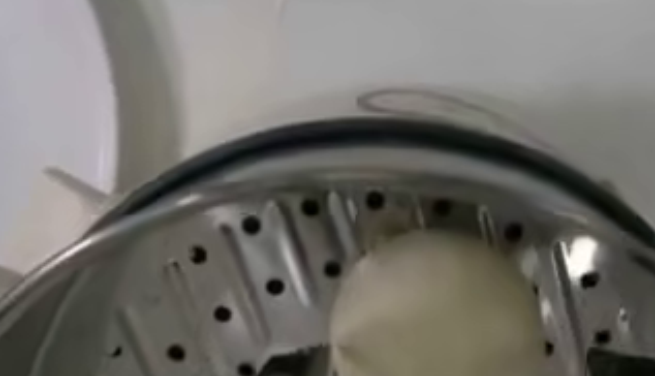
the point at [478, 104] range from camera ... 15 inches
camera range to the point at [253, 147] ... 7 inches
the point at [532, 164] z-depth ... 7 inches
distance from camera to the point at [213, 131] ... 16 inches
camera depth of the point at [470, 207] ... 10 inches
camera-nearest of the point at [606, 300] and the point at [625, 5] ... the point at [606, 300]
